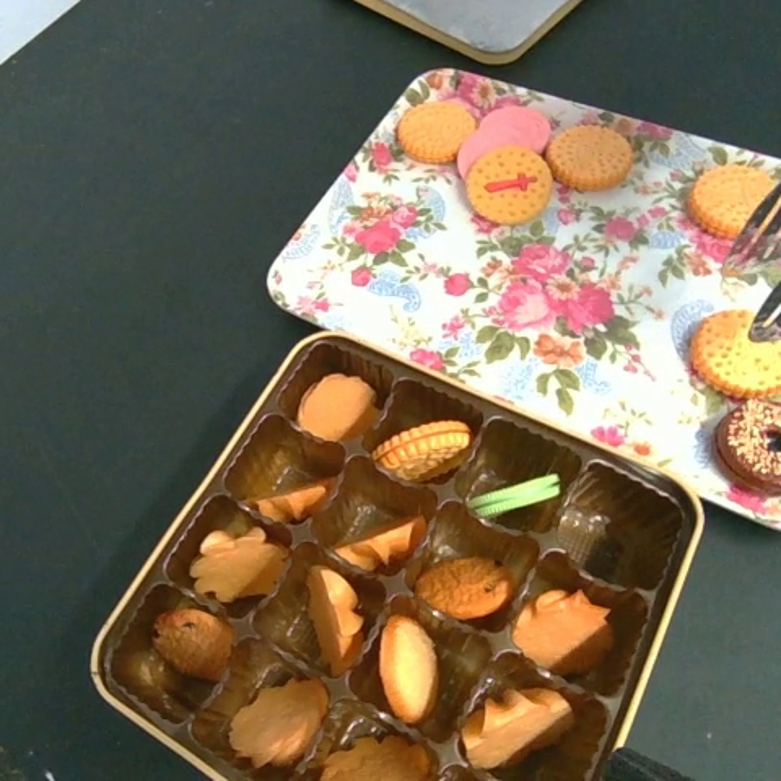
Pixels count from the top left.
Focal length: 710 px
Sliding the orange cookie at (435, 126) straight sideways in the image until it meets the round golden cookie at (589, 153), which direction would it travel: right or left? right
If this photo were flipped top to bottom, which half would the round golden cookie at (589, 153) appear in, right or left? right
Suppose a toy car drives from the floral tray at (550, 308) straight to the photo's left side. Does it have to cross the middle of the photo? yes
